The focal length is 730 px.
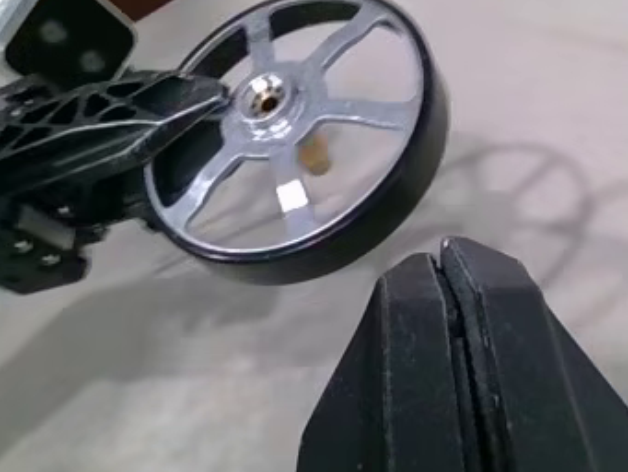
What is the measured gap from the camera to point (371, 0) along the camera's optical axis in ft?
0.565

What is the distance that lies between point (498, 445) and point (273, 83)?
14.4 centimetres

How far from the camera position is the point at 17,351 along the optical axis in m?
0.386

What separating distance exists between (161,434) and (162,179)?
134 millimetres

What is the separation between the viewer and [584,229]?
0.876 feet

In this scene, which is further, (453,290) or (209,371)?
(209,371)

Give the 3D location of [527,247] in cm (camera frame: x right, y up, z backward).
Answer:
(8.2, -0.5, -27.4)

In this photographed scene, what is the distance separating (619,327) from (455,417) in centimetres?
18.8

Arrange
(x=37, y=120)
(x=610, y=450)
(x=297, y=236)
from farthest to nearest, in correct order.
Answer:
(x=37, y=120) > (x=297, y=236) > (x=610, y=450)

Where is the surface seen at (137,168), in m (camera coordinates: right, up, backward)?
(-0.046, 0.018, -0.197)

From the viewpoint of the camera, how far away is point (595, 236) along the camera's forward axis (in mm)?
262

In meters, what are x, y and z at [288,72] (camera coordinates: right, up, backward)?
(-0.006, 0.041, -0.186)

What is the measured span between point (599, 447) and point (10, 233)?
18.8 cm

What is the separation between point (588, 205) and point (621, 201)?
0.041 ft

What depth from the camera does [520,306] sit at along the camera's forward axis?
0.073 m

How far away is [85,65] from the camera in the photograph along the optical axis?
26.8 centimetres

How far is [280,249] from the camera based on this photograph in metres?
0.167

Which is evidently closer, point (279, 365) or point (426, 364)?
point (426, 364)

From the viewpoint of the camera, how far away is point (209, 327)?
330mm

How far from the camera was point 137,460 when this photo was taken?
0.289 metres

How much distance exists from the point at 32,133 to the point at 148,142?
37 millimetres

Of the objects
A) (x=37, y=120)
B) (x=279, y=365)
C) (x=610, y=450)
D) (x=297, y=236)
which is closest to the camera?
(x=610, y=450)

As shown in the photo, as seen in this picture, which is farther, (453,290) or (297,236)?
(297,236)
